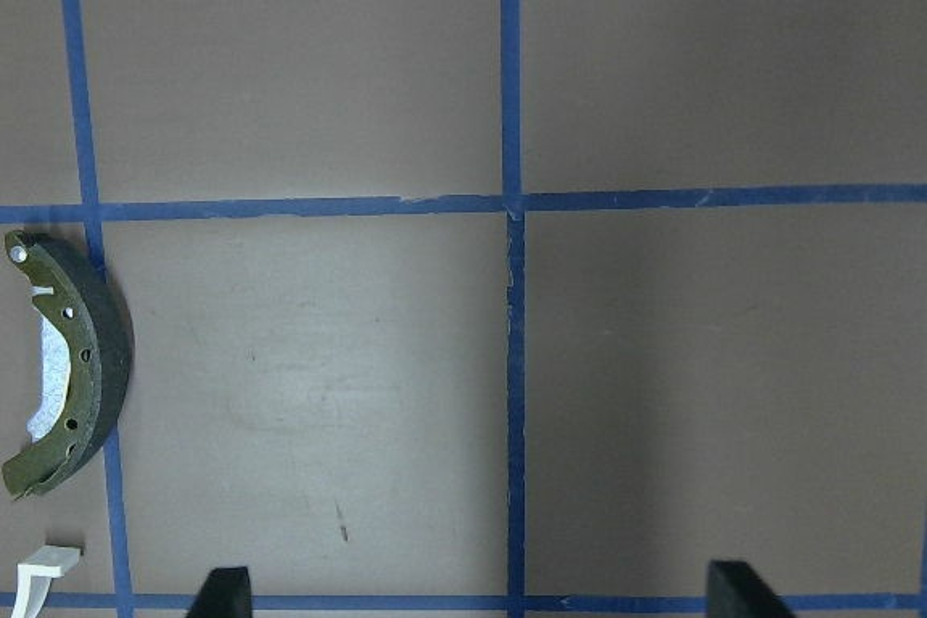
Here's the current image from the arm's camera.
The lateral move that lines the hand up with the brake shoe at (68, 367) is 0.214 m left.
In the pointing direction, the distance still to close between the jaws and the brake shoe at (68, 367) is 0.267 m.
